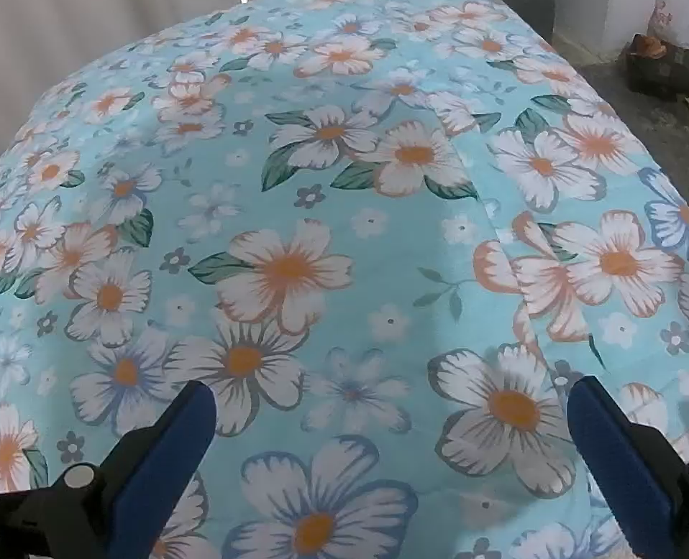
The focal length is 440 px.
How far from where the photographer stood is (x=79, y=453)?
188 mm

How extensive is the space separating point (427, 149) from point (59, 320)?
25.8cm

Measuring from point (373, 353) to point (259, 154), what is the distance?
16.9 centimetres

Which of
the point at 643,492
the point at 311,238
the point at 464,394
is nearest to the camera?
the point at 643,492

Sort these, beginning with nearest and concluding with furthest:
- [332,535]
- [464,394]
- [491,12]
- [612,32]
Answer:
[332,535]
[464,394]
[491,12]
[612,32]

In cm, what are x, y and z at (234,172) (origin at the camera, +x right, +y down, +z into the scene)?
(-7.5, -7.1, 28.4)

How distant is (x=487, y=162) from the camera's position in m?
0.233

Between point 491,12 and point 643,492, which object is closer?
point 643,492

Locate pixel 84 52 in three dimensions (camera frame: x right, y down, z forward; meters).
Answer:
(-0.769, -0.632, 0.980)

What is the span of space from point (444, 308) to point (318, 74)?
24.0cm

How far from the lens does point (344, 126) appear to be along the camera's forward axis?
11.20 inches

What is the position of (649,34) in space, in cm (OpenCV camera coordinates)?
(99.2, -82.2, 103.5)

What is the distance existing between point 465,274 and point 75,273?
0.827ft

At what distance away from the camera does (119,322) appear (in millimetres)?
231

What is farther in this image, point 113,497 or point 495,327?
point 495,327

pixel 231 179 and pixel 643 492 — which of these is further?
pixel 231 179

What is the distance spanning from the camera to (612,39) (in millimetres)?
1061

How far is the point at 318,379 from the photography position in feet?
0.622

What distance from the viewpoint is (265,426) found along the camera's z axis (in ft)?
0.600

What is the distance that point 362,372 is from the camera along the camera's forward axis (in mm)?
187

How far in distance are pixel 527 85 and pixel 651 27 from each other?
1.329 metres

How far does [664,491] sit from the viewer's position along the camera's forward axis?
58mm

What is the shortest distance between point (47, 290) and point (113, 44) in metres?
1.098
